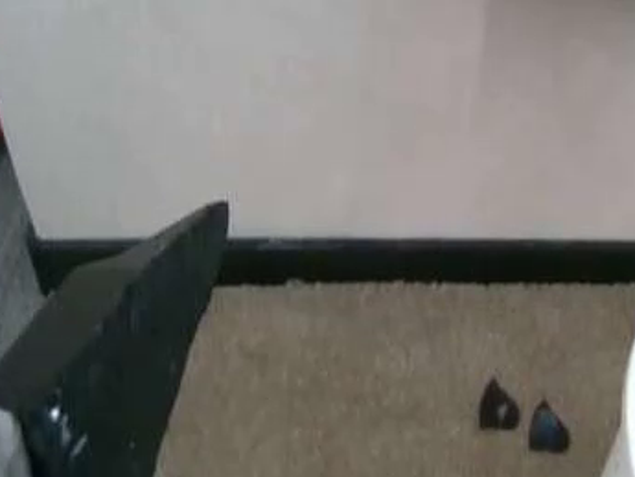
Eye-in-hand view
**Question:** I'd like the distance from the camera to the surface at (282, 126). A rough figure will do.
**Answer:** 24 in or so.

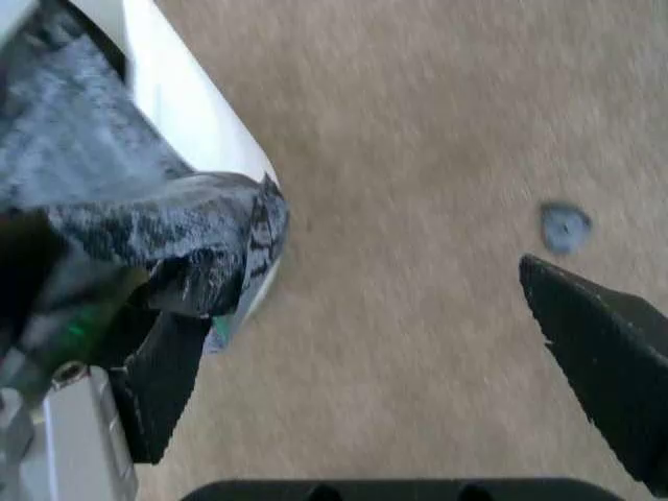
**Question:** I'd like the distance from the camera to the surface at (354, 115). A rough figure will do.
**Answer:** 16 in or so.

